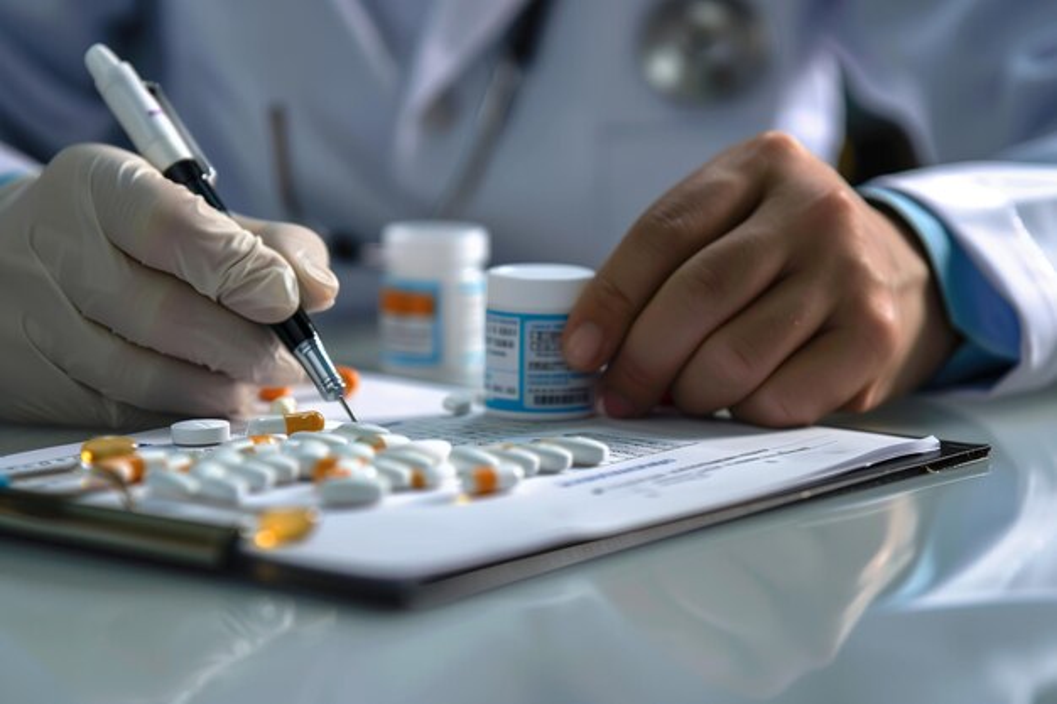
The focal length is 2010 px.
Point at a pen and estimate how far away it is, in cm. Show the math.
Pixel: (196, 179)
Edge pixels: (95, 44), (355, 419)
Span in pixels = sqrt((355 - 95)**2 + (419 - 44)**2) = 456 px
Real span ~ 15.5 cm
Depth = focal length * real span / span in pixels = 2010 * 15.5 / 456 = 68.3 cm
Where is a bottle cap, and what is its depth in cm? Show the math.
Pixel: (536, 287)
Edge pixels: (488, 291), (593, 277)
Span in pixels = sqrt((593 - 488)**2 + (291 - 277)**2) = 106 px
Real span ~ 3.6 cm
Depth = focal length * real span / span in pixels = 2010 * 3.6 / 106 = 68.3 cm
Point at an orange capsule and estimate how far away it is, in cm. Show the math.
Pixel: (287, 424)
Edge pixels: (247, 427), (325, 421)
Span in pixels = sqrt((325 - 247)**2 + (427 - 421)**2) = 78 px
Real span ~ 2.4 cm
Depth = focal length * real span / span in pixels = 2010 * 2.4 / 78 = 61.8 cm
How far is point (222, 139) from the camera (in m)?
1.04
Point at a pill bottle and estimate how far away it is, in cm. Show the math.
Pixel: (434, 301)
Edge pixels: (431, 222), (436, 380)
Span in pixels = sqrt((436 - 431)**2 + (380 - 222)**2) = 158 px
Real span ~ 6.3 cm
Depth = focal length * real span / span in pixels = 2010 * 6.3 / 158 = 80.1 cm
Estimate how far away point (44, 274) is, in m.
0.67
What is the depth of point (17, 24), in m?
1.05
